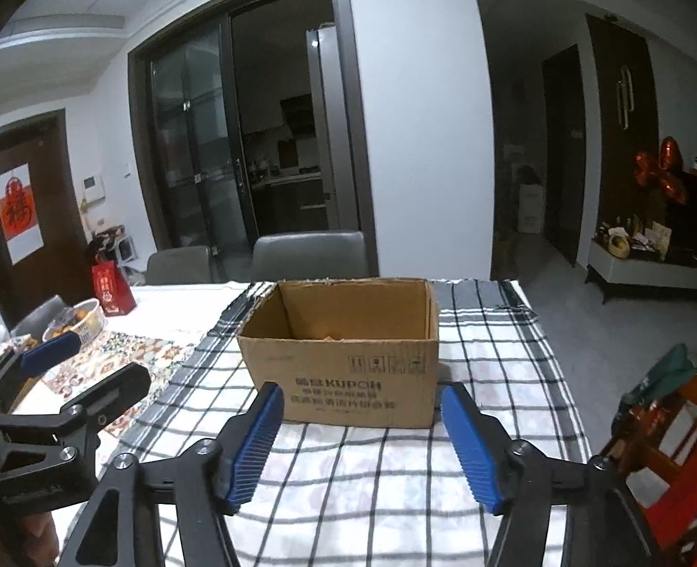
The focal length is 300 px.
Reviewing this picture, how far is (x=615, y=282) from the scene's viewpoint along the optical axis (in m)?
1.57

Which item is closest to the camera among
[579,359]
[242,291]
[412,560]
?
[412,560]

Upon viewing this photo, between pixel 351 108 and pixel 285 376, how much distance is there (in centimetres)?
131.6

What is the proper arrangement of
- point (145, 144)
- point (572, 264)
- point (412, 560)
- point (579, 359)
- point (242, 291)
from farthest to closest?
1. point (572, 264)
2. point (145, 144)
3. point (579, 359)
4. point (242, 291)
5. point (412, 560)

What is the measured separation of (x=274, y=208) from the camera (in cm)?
366.6

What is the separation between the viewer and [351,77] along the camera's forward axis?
1.19m

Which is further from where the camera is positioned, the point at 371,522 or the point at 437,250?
the point at 437,250

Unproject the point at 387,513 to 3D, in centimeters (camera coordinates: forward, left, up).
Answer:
(26.0, -4.0, -25.0)

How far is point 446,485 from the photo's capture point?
0.28m

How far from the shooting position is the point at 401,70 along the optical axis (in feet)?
3.70

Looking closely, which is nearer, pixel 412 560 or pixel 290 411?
pixel 412 560

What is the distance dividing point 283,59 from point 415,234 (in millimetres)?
3133

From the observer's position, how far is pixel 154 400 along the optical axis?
0.46 m

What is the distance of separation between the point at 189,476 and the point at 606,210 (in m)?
2.73

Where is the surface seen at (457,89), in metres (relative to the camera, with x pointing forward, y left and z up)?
(1.113, -0.478, 0.894)

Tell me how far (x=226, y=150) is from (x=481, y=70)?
1.45m

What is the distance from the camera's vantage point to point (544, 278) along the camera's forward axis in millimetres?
2143

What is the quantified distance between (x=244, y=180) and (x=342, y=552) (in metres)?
1.78

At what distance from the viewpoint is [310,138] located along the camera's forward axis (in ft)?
11.70

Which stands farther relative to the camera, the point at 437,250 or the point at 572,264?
the point at 572,264

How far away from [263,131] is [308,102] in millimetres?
742

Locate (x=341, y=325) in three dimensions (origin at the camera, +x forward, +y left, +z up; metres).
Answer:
(0.479, 0.011, -0.067)

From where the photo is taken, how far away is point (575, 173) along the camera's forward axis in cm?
208.1
